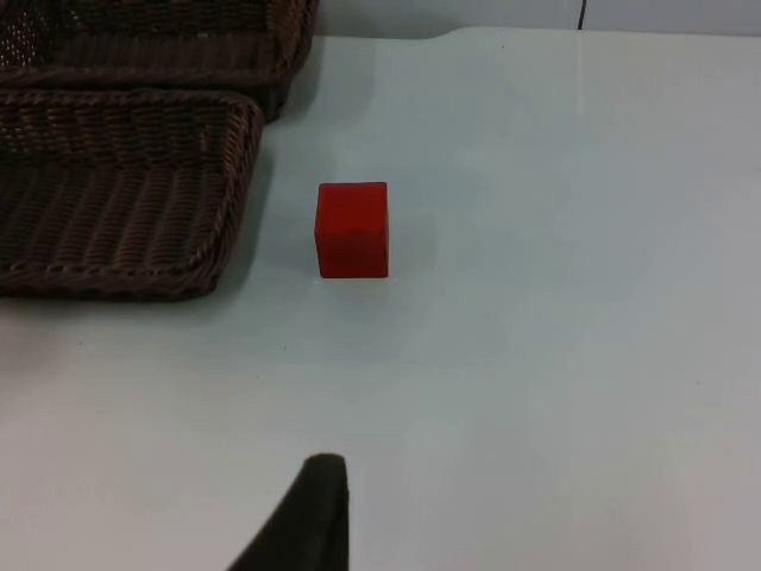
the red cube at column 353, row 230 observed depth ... 483 millimetres.
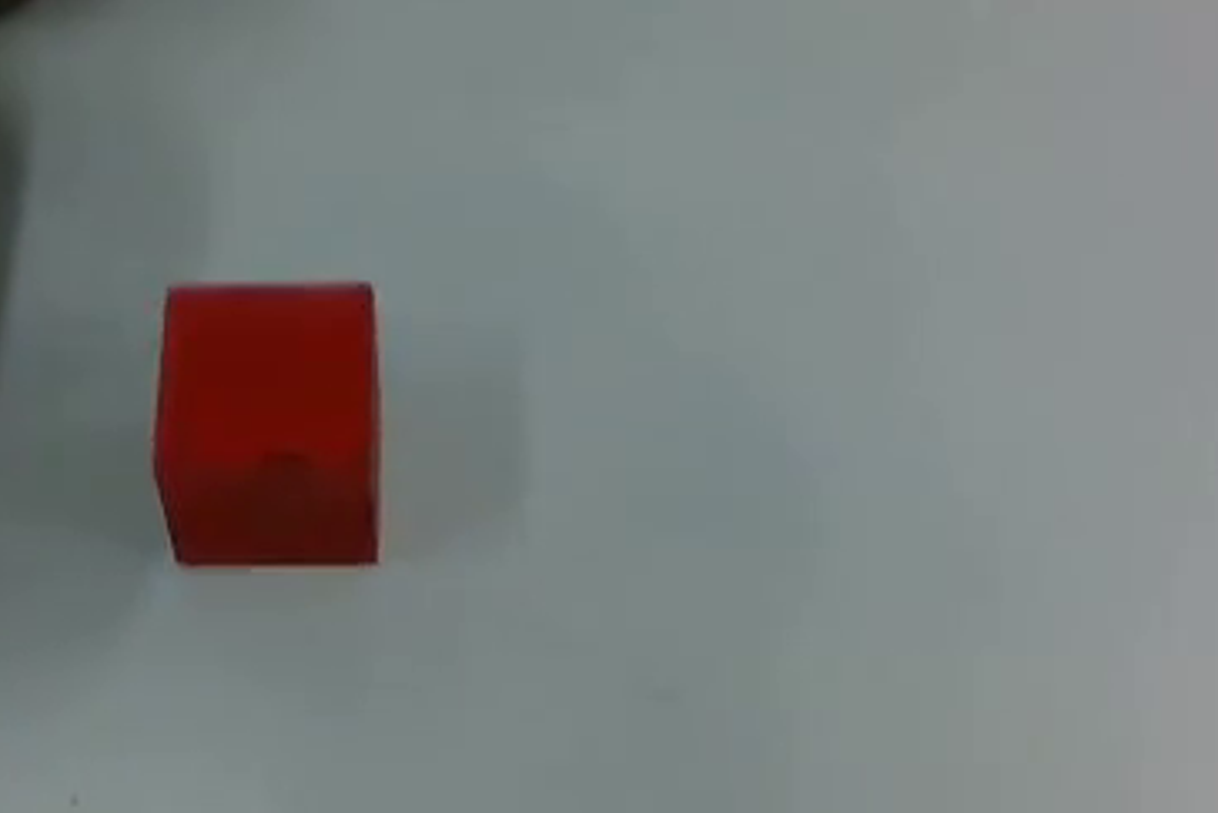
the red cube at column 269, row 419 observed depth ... 451 millimetres.
